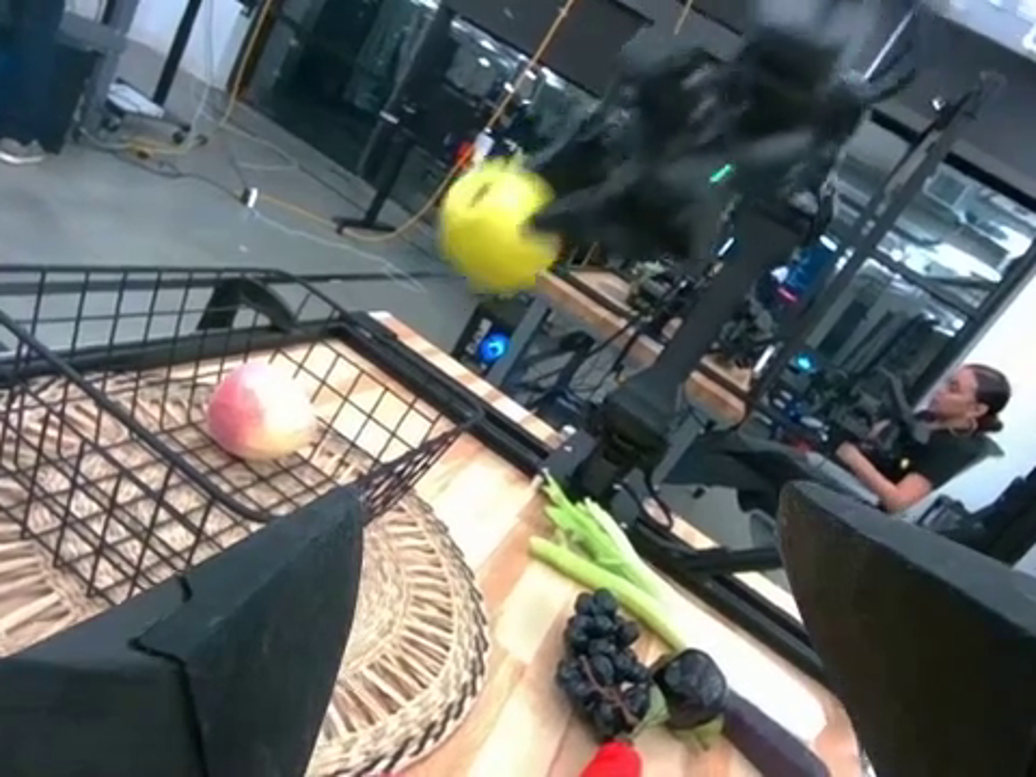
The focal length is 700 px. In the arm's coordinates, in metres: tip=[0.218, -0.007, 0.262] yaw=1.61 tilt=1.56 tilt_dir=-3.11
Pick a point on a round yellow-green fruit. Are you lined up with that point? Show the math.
Round yellow-green fruit: at (497, 251)
Where the gripper would land if lowered straight down: below the picture
Offset right in the picture ≈ -0.009 m
Offset up in the picture ≈ 0.329 m
Picture right, in the arm's axes = (cos(yaw), sin(yaw)) = (cos(1.61), sin(1.61)) = (-0.039, 0.999)
Picture up, in the arm's axes = (-sin(yaw), cos(yaw)) = (-0.999, -0.039)
Move = offset right * picture right + offset up * picture up = -0.009 * (-0.039, 0.999) + 0.329 * (-0.999, -0.039) = (-0.328, -0.022) m
New position = tip + move = (0.218, -0.007) + (-0.328, -0.022) = (-0.110, -0.029) m
Distance to move = sqrt((-0.328)^2 + (-0.022)^2) = 0.329 m
Lined up (within 0.02 m)? 0.329 >= 0.02, so no
